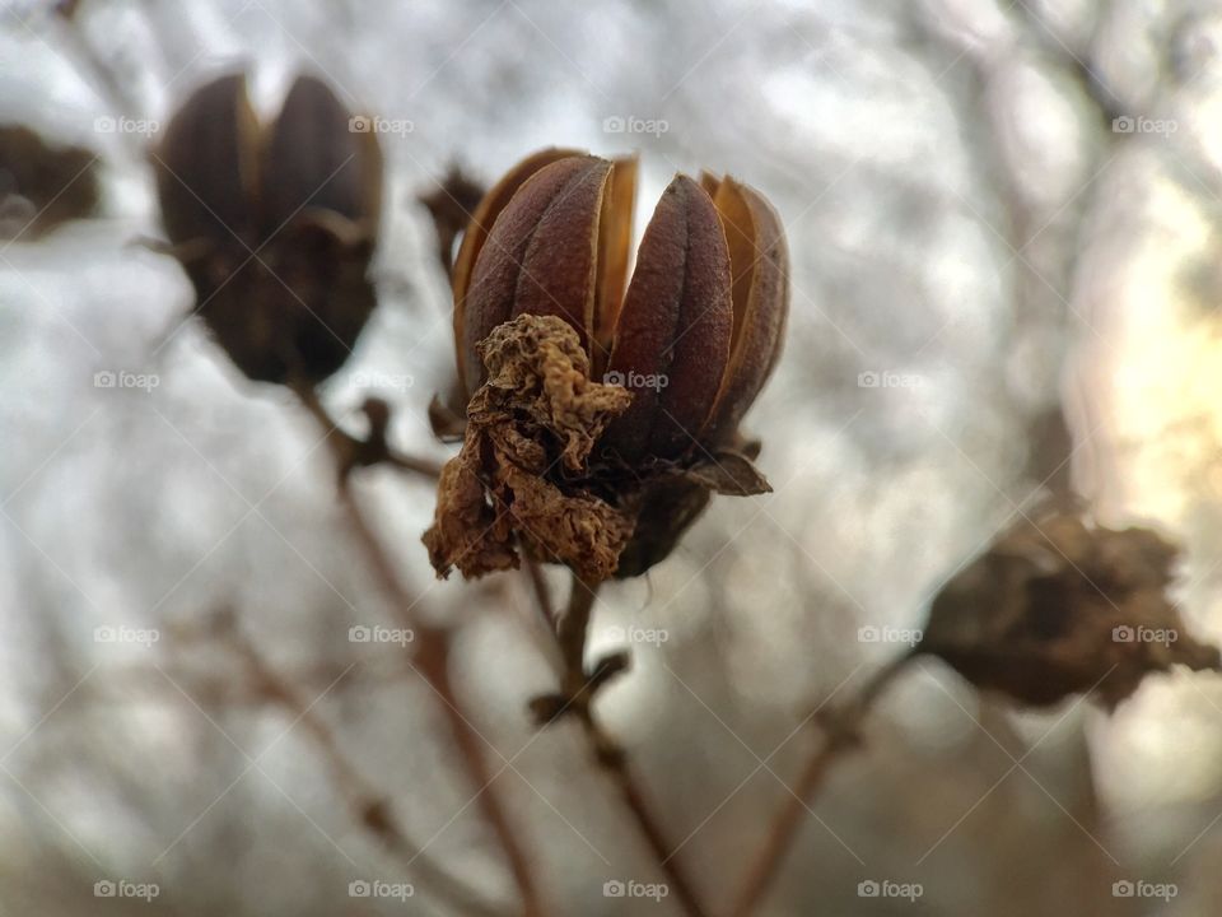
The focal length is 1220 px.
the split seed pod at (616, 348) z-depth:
7.4 centimeters.
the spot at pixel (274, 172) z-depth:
8.8 centimeters.
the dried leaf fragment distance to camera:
7.3 centimeters.
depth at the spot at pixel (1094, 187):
10.7 centimeters.
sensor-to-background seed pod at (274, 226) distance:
8.9 centimeters.
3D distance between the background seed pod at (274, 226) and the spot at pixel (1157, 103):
7.6 centimeters.
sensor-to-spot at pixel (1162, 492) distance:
10.2 centimeters.
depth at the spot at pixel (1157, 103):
10.7 centimeters.
